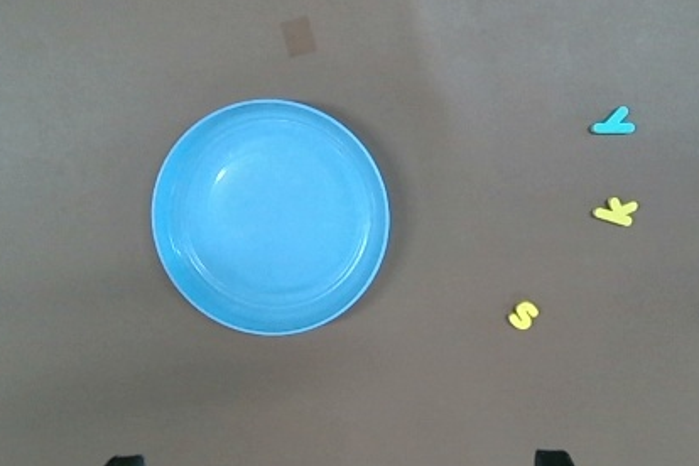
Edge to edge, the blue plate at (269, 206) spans 20 cm.
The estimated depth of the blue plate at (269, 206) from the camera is 56 cm.
